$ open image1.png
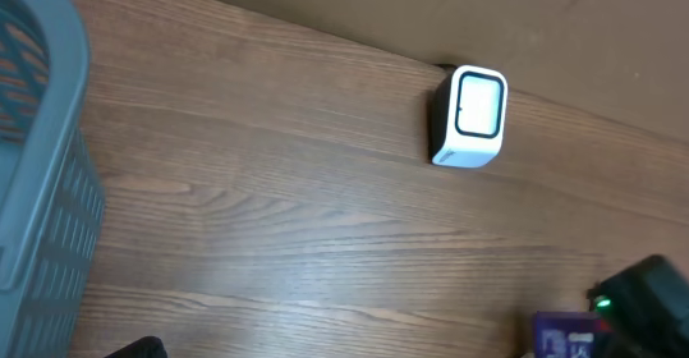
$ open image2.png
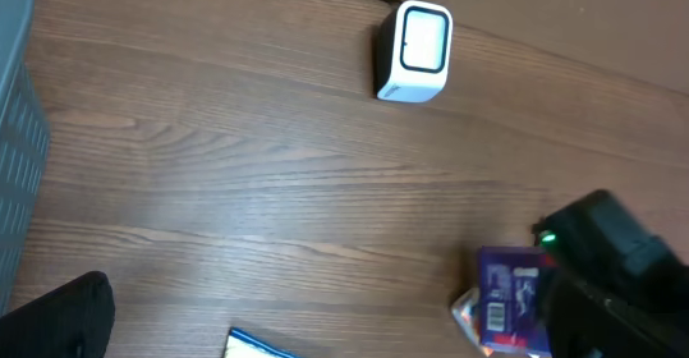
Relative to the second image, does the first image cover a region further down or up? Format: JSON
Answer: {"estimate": "up"}
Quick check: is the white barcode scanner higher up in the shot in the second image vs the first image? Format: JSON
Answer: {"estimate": "yes"}
